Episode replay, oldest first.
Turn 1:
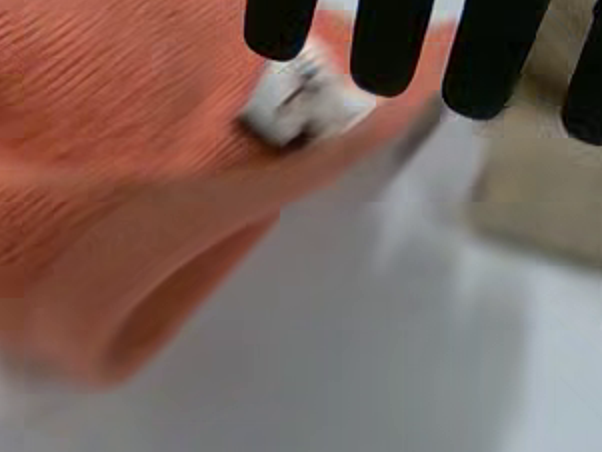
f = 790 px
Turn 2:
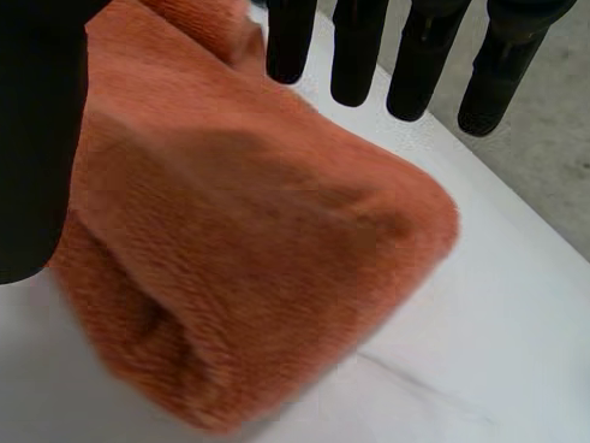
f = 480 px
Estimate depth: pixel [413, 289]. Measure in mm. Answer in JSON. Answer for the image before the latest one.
{"answer_mm": 210}
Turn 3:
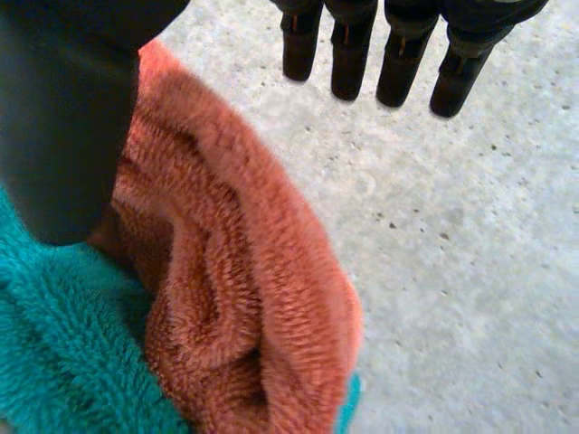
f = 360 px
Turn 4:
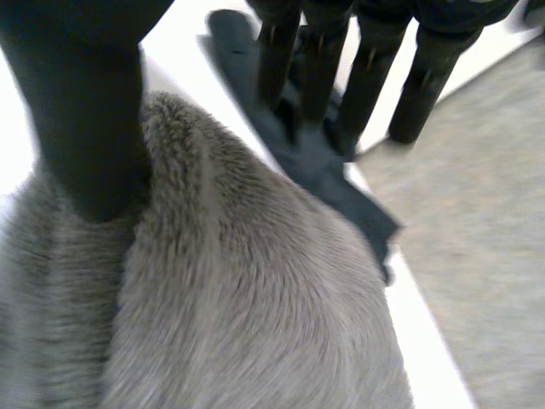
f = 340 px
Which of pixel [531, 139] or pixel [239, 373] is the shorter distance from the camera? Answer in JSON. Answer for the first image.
{"answer": "pixel [239, 373]"}
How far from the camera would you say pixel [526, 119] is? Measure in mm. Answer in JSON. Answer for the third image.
{"answer_mm": 496}
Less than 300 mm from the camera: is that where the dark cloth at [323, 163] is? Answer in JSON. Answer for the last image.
{"answer": false}
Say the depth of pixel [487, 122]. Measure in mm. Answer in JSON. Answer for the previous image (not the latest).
{"answer_mm": 503}
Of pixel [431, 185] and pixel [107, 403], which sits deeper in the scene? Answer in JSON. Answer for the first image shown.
{"answer": "pixel [431, 185]"}
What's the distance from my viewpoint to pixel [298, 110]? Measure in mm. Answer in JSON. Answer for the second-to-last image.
{"answer_mm": 542}
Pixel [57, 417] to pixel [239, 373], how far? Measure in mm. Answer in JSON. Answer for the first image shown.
{"answer_mm": 41}
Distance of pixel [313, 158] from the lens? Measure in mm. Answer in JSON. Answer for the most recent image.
{"answer_mm": 471}
